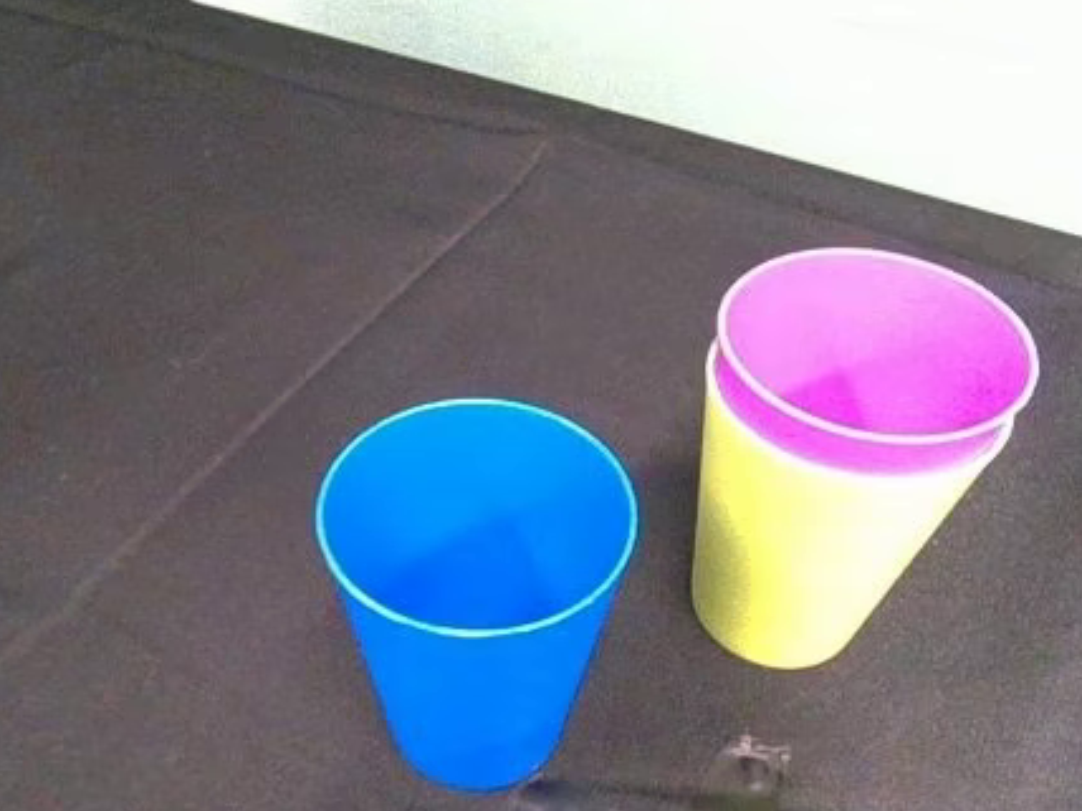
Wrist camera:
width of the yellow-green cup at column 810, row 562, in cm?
approximately 6.3 cm
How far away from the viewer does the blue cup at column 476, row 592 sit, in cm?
approximately 26.1 cm
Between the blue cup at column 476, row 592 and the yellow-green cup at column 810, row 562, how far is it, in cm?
approximately 8.2 cm
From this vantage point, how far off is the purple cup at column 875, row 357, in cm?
approximately 24.1 cm
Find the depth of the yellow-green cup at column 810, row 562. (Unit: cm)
approximately 22.4 cm
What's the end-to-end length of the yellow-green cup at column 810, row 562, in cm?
approximately 9.8 cm
